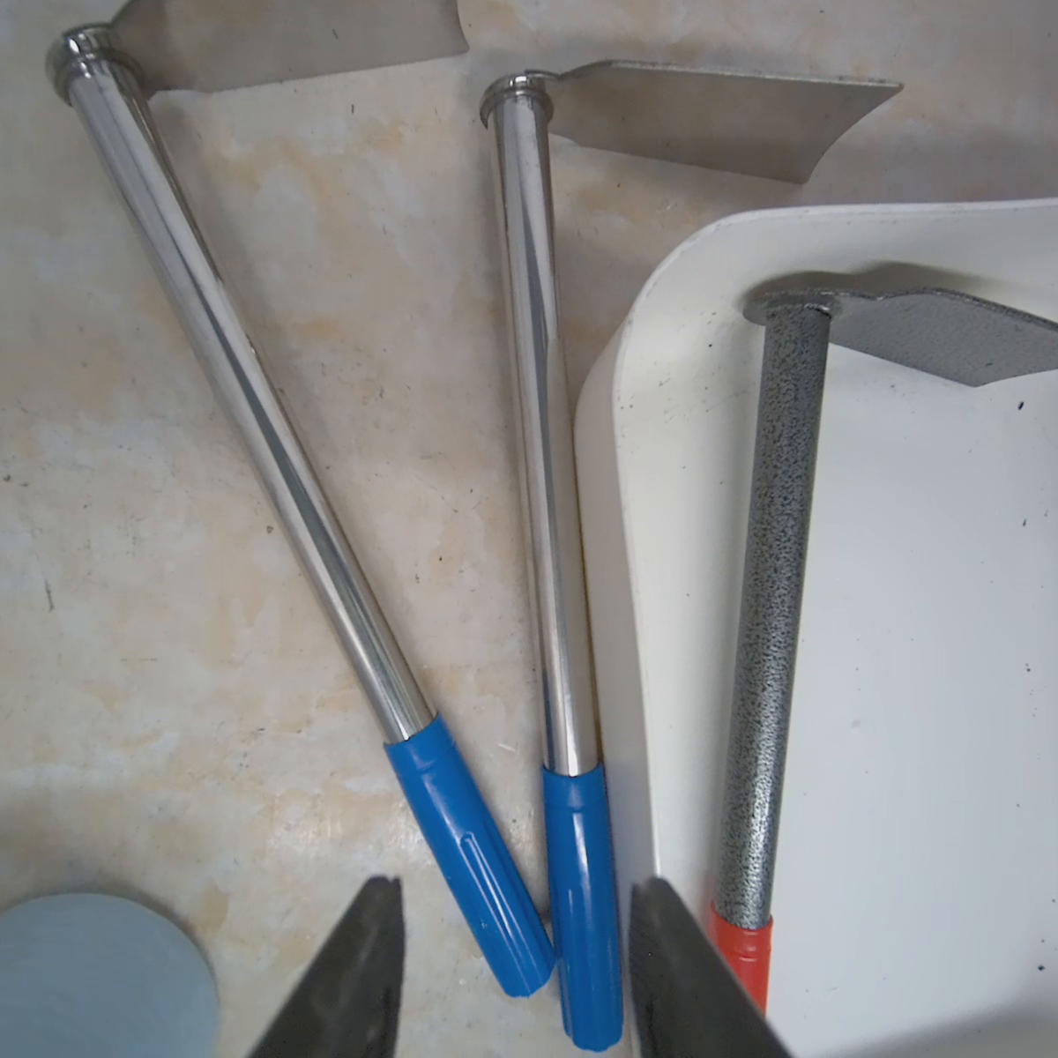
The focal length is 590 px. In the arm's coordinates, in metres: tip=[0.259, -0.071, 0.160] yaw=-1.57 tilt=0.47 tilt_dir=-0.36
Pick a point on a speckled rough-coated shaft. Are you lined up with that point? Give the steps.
Speckled rough-coated shaft: pixel (800, 321)
Spot straight below the gripper: (428, 664)
Gap right in the picture ≈ 0.124 m
Gap up in the picture ≈ 0.118 m
Picture right, in the arm's axes = (cos(yaw), sin(yaw)) = (cos(-1.57), sin(-1.57)) = (0.001, -1.000)
Picture up, in the arm's axes = (-sin(yaw), cos(yaw)) = (1.000, 0.001)
Move = gap right × picture right + gap up × picture up = 0.124 × (0.001, -1.000) + 0.118 × (1.000, 0.001) = (0.118, -0.124) m
Target = tip + move = (0.259, -0.071) + (0.118, -0.124) = (0.377, -0.195) m
Length of the move = √(0.118² + (-0.124)²) = 0.171 m
Lined up (within 0.02 m)? 0.171 ≥ 0.02, so no
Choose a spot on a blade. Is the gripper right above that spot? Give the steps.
Blade: pixel (212, 46)
Spot straight below the gripper: (428, 664)
Gap right in the picture ≈ -0.072 m
Gap up in the picture ≈ 0.204 m
Picture right, in the arm's axes = (cos(yaw), sin(yaw)) = (cos(-1.57), sin(-1.57)) = (0.001, -1.000)
Picture up, in the arm's axes = (-sin(yaw), cos(yaw)) = (1.000, 0.001)
Move = gap right × picture right + gap up × picture up = -0.072 × (0.001, -1.000) + 0.204 × (1.000, 0.001) = (0.204, 0.072) m
Target = tip + move = (0.259, -0.071) + (0.204, 0.072) = (0.463, 0.001) m
Length of the move = √(0.204² + 0.072²) = 0.216 m
Lined up (within 0.02 m)? 0.216 ≥ 0.02, so no
